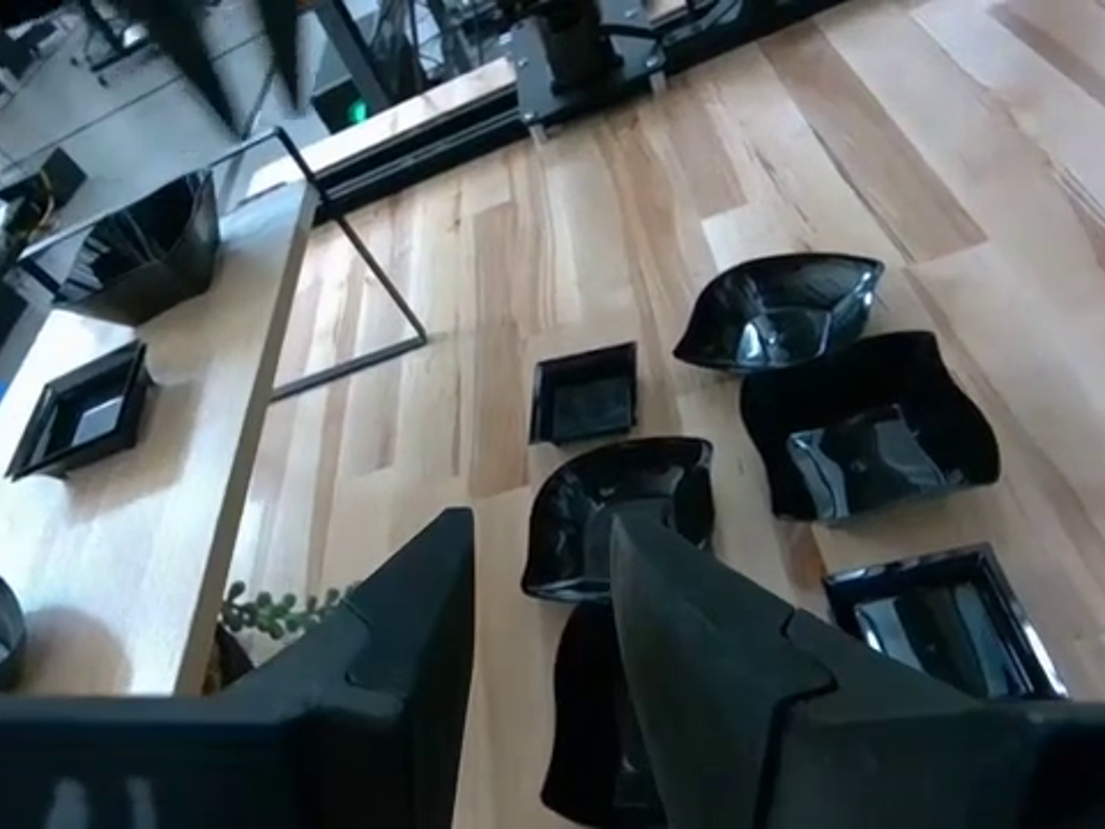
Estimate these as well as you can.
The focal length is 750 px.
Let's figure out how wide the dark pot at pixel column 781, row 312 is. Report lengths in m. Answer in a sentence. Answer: For the dark pot at pixel column 781, row 312, the width is 0.09 m.
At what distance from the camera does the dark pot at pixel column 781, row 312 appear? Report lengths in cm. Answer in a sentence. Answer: In this image, the depth of the dark pot at pixel column 781, row 312 is roughly 41 cm.
